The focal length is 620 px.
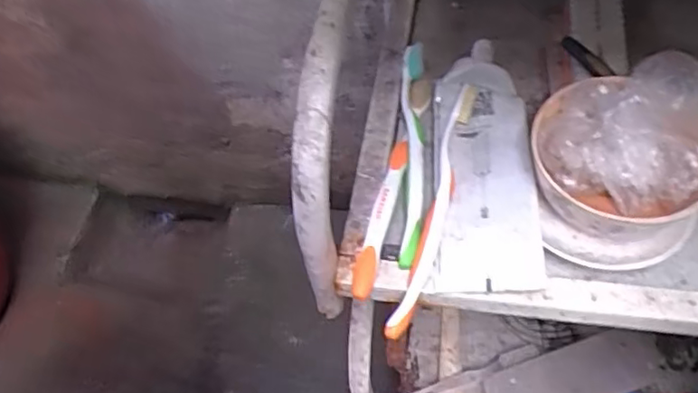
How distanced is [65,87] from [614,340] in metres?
0.666

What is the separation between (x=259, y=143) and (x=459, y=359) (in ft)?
1.204

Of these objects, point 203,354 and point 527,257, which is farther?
point 203,354

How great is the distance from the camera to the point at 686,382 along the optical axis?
590 mm

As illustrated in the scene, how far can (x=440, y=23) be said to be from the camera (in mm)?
487

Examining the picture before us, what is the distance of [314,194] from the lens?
0.305 meters

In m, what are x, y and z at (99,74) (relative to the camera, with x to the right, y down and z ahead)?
(-0.286, -0.139, 0.705)

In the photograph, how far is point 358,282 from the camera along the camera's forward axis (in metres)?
0.350

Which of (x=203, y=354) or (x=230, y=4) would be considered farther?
(x=203, y=354)

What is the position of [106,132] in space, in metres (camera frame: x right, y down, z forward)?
(-0.319, -0.084, 0.811)

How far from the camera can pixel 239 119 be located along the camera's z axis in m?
0.766

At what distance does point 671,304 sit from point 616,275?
0.031m

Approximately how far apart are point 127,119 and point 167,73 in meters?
0.119

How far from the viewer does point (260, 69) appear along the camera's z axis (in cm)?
68.6

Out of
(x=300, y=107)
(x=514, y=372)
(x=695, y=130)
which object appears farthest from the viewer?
(x=514, y=372)

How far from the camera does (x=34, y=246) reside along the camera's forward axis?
884 millimetres

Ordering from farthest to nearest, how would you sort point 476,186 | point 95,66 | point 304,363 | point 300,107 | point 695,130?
1. point 304,363
2. point 95,66
3. point 476,186
4. point 695,130
5. point 300,107

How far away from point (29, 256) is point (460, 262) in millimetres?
740

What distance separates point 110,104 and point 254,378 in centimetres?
38.4

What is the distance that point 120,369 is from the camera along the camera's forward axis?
0.793 meters

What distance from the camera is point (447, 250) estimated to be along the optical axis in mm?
360

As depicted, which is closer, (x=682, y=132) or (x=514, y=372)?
(x=682, y=132)

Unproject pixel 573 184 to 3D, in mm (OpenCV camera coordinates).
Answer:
(134, -7, 366)
